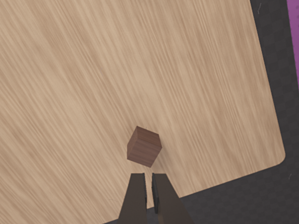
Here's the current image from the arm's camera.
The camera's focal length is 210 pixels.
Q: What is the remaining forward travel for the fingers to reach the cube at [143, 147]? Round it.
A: ~3 in
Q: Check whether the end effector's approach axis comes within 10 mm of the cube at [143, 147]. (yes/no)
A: No
